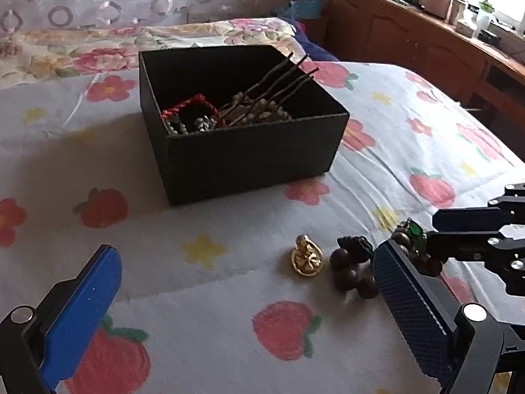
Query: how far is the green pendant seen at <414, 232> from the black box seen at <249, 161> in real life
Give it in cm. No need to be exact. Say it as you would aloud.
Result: twelve centimetres
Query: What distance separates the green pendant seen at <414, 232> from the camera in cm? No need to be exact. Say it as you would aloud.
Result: nineteen centimetres
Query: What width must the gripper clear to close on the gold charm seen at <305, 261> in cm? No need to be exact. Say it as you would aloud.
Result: two centimetres
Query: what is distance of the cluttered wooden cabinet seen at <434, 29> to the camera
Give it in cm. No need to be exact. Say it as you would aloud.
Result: one hundred twenty-three centimetres
